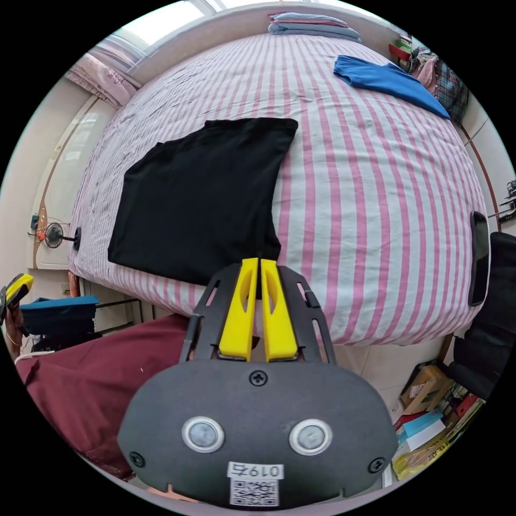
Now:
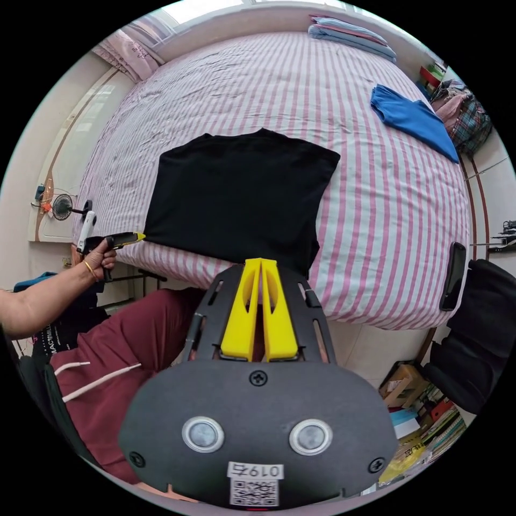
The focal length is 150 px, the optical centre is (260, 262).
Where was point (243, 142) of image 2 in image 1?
[189, 140]
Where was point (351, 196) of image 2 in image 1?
[322, 167]
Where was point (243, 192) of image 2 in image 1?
[185, 193]
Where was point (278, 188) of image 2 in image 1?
[221, 178]
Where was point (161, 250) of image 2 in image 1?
[125, 272]
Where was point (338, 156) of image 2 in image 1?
[295, 122]
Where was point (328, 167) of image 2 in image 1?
[283, 138]
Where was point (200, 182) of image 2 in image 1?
[150, 193]
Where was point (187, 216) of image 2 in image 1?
[139, 232]
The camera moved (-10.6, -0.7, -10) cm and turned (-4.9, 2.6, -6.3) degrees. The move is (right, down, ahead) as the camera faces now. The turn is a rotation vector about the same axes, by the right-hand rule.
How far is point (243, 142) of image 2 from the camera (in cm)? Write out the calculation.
In image 1: (189, 140)
Lens distortion: too large to triangulate
Estimated depth ≈ 34.4 cm
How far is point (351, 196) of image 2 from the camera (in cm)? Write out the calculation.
In image 1: (322, 167)
Lens distortion: too large to triangulate
Estimated depth ≈ 29.9 cm
